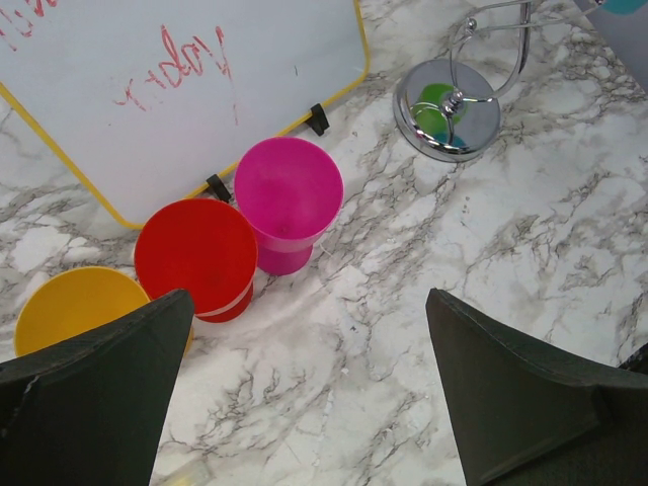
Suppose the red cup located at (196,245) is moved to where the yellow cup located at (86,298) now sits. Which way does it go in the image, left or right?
left

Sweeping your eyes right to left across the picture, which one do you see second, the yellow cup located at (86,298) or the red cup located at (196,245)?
the yellow cup

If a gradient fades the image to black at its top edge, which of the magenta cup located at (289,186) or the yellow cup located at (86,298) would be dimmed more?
the magenta cup

